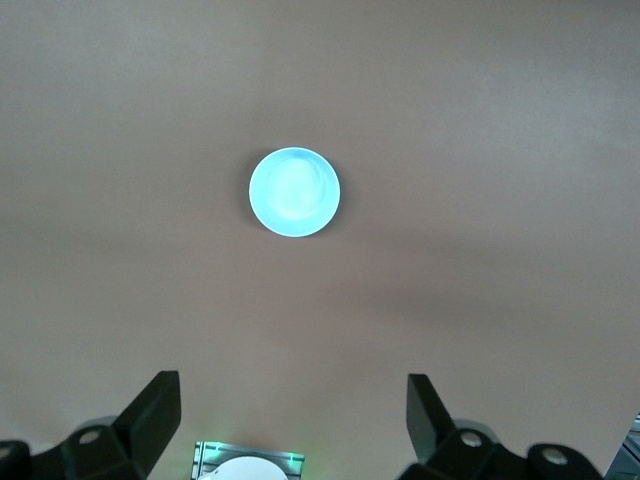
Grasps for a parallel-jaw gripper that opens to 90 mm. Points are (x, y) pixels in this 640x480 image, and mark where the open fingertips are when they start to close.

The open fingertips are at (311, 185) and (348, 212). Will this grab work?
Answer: Yes

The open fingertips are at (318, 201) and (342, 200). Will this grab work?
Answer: Yes

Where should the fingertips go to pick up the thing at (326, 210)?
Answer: [[318, 196], [343, 201]]

